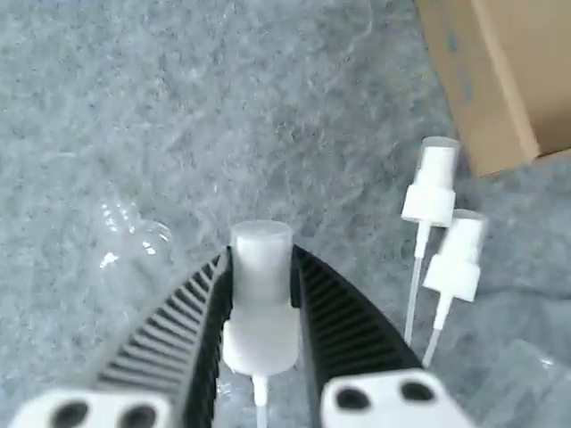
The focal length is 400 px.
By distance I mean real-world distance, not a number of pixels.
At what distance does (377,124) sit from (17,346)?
259 millimetres

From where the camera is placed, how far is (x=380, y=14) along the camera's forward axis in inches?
9.54

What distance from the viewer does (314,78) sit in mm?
243

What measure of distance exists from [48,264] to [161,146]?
0.330ft

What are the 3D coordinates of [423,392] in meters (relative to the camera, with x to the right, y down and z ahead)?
(0.026, 0.034, 0.077)

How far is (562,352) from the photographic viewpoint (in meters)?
0.216

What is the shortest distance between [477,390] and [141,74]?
27.1 cm

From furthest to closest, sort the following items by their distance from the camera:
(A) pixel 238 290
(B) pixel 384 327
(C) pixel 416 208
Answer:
(C) pixel 416 208 → (A) pixel 238 290 → (B) pixel 384 327

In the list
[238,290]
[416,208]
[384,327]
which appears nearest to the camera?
[384,327]

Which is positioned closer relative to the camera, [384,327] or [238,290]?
[384,327]

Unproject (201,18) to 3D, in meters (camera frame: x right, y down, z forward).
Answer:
(-0.052, -0.123, 0.250)

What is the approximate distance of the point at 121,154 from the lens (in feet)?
0.813

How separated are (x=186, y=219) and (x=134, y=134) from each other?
2.45 inches

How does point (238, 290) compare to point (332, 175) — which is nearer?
point (238, 290)

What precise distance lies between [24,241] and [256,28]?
194 millimetres

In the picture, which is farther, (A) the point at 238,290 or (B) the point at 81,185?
(B) the point at 81,185

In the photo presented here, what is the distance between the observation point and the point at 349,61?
242 millimetres

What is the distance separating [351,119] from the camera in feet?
0.790

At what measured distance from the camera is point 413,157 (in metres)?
0.237

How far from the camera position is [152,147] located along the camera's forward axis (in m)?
0.247

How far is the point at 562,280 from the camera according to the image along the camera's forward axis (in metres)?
0.218

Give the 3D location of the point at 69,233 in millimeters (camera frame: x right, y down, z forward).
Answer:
(-132, 10, 249)

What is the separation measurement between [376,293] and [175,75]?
180mm
